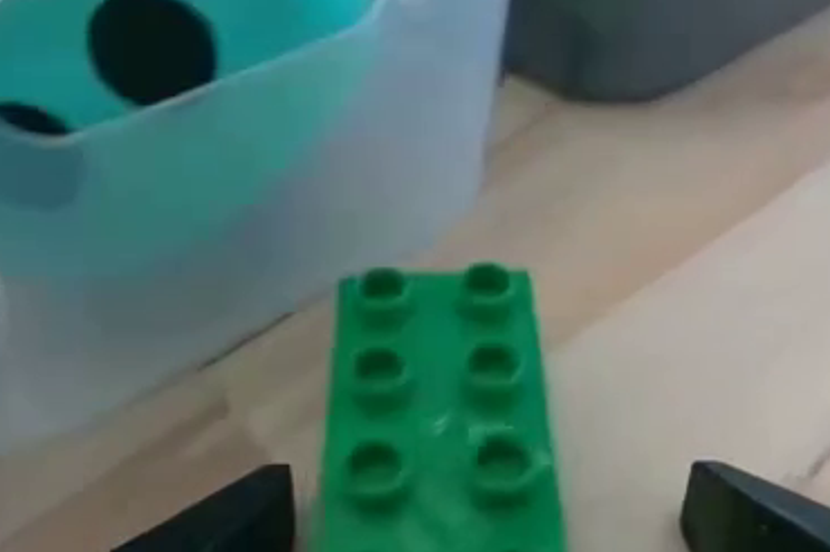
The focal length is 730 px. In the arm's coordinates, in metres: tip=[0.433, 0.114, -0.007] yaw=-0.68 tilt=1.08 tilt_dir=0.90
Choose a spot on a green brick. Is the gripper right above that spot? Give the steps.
Green brick: pixel (438, 490)
Where the gripper would land: (505, 498)
Gap right in the picture: about -0.009 m
Gap up in the picture: about -0.009 m
Picture right, in the arm's axes = (cos(yaw), sin(yaw)) = (cos(-0.68), sin(-0.68)) = (0.778, -0.629)
Picture up, in the arm's axes = (-sin(yaw), cos(yaw)) = (0.629, 0.778)
Move = gap right * picture right + gap up * picture up = -0.009 * (0.778, -0.629) + (-0.009) * (0.629, 0.778) = (-0.013, -0.001) m
Goal = tip + move = (0.433, 0.114) + (-0.013, -0.001) = (0.420, 0.113) m
Length of the move = sqrt((-0.013)^2 + (-0.001)^2) = 0.013 m
Lined up (within 0.02 m)? 0.013 < 0.02, so yes
